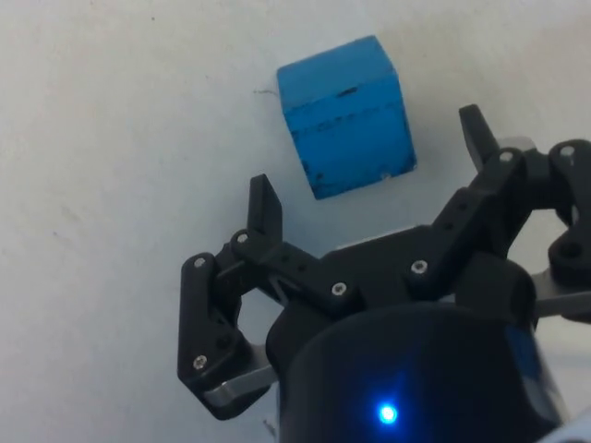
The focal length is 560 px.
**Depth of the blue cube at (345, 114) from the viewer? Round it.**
I'd estimate 0.24m.

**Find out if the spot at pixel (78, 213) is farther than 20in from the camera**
No.

